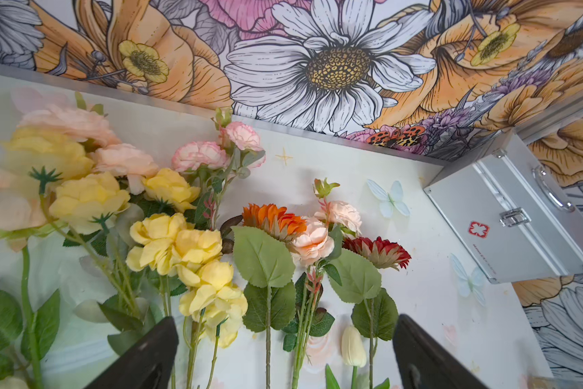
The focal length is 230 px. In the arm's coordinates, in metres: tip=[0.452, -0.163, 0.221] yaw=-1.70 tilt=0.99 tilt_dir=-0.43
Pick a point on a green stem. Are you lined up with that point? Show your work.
Green stem: pixel (26, 308)
Where the gripper would land, going straight down: (218, 324)
Gap right in the picture: about -0.165 m
Gap up in the picture: about 0.013 m
Picture right, in the arm's axes = (cos(yaw), sin(yaw)) = (cos(-1.70), sin(-1.70)) = (-0.129, -0.992)
Picture up, in the arm's axes = (-sin(yaw), cos(yaw)) = (0.992, -0.129)
Move = gap right * picture right + gap up * picture up = -0.165 * (-0.129, -0.992) + 0.013 * (0.992, -0.129) = (0.034, 0.162) m
Target = tip + move = (0.452, -0.163) + (0.034, 0.162) = (0.486, -0.001) m
Length of the move = sqrt(0.034^2 + 0.162^2) = 0.166 m
Lined up (within 0.02 m)? 0.166 >= 0.02, so no
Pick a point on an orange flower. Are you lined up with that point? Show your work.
Orange flower: pixel (282, 225)
Where the gripper would land, going straight down: (218, 324)
Gap right in the picture: about 0.058 m
Gap up in the picture: about 0.100 m
Picture right, in the arm's axes = (cos(yaw), sin(yaw)) = (cos(-1.70), sin(-1.70)) = (-0.129, -0.992)
Picture up, in the arm's axes = (-sin(yaw), cos(yaw)) = (0.992, -0.129)
Move = gap right * picture right + gap up * picture up = 0.058 * (-0.129, -0.992) + 0.100 * (0.992, -0.129) = (0.092, -0.070) m
Target = tip + move = (0.452, -0.163) + (0.092, -0.070) = (0.544, -0.233) m
Length of the move = sqrt(0.092^2 + (-0.070)^2) = 0.116 m
Lined up (within 0.02 m)? 0.116 >= 0.02, so no
